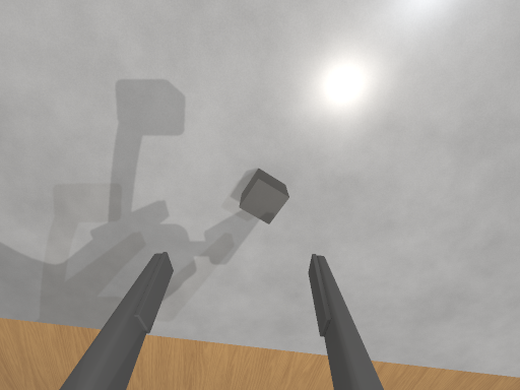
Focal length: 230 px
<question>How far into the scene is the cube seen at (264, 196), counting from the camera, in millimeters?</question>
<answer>147 millimeters</answer>
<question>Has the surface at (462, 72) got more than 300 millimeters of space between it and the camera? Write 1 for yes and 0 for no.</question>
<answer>0</answer>
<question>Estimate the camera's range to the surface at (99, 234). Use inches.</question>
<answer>7.4 inches</answer>
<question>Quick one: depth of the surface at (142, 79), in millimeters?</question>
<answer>142 millimeters</answer>
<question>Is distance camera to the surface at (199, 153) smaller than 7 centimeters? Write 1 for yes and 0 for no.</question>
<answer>0</answer>
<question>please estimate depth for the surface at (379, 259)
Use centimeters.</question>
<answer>19.7 centimeters</answer>
